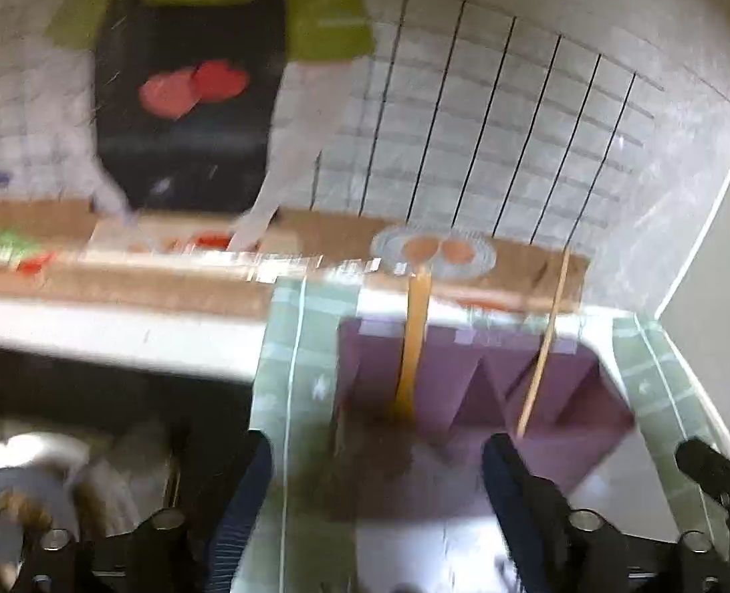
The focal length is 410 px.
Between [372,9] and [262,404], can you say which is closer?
[372,9]

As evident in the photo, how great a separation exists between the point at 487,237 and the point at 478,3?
0.206 m

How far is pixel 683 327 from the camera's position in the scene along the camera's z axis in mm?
381

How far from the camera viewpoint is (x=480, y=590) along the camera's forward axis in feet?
0.699

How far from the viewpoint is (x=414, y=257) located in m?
0.369

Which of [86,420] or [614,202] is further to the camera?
[614,202]

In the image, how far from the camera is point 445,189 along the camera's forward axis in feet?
1.084

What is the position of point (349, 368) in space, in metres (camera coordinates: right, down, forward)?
(-0.008, 0.038, 0.217)

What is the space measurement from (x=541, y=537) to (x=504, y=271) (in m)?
0.340

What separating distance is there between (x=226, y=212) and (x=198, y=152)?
5.9cm

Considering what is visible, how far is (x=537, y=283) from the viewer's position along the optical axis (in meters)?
0.390

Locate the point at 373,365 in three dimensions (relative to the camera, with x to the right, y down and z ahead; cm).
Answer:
(0.5, 4.3, 25.3)

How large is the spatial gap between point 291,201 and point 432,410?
19.9cm

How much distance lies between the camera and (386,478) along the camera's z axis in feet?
0.682

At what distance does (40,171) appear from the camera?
281 mm

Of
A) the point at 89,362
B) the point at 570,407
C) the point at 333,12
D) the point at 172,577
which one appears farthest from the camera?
the point at 89,362

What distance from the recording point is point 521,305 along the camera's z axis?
1.270ft

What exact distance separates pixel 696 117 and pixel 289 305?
436 mm

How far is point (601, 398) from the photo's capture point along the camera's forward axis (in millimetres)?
244

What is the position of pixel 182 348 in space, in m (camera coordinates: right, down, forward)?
(-0.164, 0.045, 0.342)

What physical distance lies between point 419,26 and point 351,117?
8.8 cm

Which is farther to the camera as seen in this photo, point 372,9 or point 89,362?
point 89,362

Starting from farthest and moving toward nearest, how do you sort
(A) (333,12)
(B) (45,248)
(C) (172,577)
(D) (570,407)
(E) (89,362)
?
(B) (45,248)
(E) (89,362)
(D) (570,407)
(A) (333,12)
(C) (172,577)
